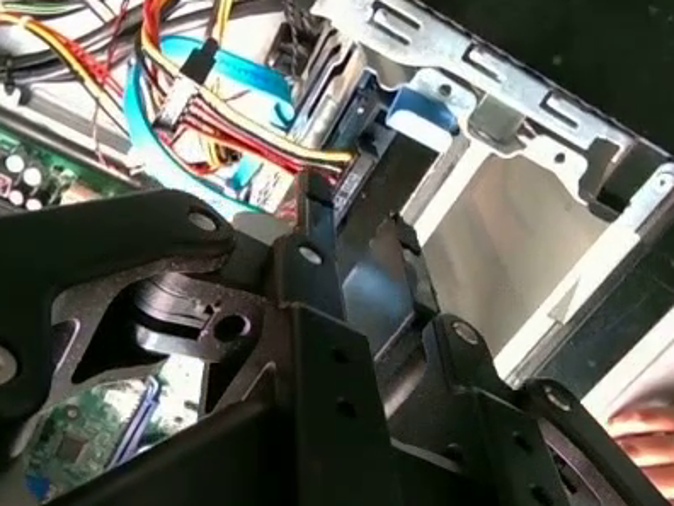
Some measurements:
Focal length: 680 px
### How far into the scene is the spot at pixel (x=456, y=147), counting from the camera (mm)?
Approx. 182 millimetres.

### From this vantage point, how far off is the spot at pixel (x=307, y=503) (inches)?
Approx. 2.6 inches.

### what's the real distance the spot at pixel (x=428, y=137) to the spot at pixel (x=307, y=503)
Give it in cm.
Approx. 12.0 centimetres.

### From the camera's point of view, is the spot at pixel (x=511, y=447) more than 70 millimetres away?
Yes.

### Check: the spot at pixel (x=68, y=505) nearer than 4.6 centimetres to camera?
No.

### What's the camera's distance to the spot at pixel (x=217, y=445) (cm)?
Approx. 7.8 centimetres.

